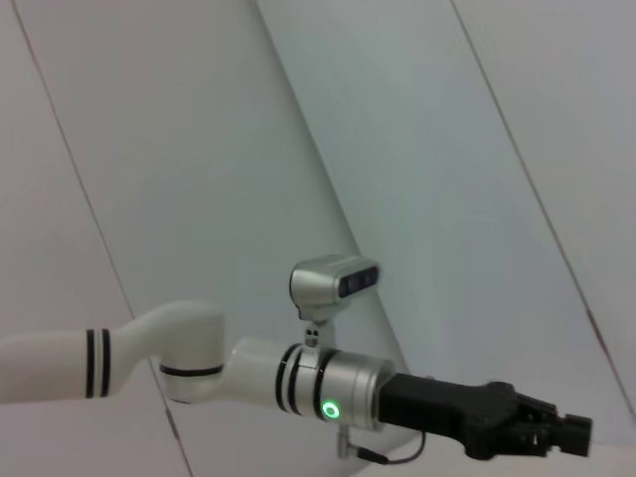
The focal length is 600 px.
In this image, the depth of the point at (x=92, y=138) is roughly 89.6 centimetres.
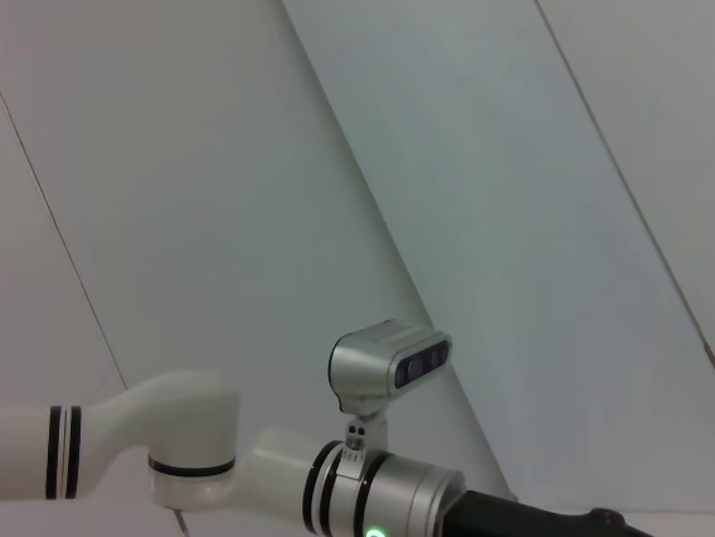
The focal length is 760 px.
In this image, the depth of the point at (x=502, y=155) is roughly 74.5 centimetres.
